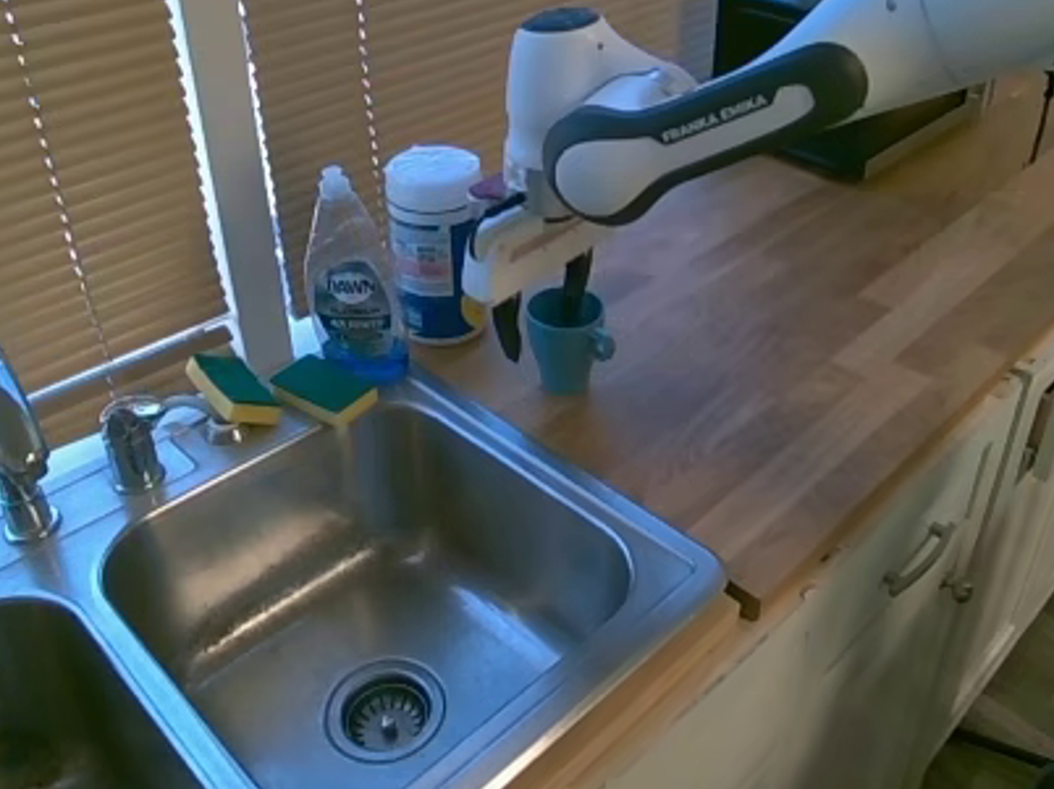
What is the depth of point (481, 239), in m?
0.945
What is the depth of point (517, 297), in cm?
101.5
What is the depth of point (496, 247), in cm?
94.4
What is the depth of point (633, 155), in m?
0.799
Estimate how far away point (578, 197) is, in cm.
82.8
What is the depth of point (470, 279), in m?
0.972
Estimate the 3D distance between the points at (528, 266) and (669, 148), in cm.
24.6
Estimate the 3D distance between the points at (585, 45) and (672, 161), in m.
0.150
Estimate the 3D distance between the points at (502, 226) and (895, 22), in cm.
38.0
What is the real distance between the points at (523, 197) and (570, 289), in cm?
16.8
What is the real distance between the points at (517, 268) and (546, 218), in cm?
5.4
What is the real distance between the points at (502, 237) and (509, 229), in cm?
1.2
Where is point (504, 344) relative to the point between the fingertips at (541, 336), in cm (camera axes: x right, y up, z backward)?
-3.8, -0.6, 3.7
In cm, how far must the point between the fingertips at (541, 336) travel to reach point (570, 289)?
5.8
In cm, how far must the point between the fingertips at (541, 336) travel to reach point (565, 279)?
6.5
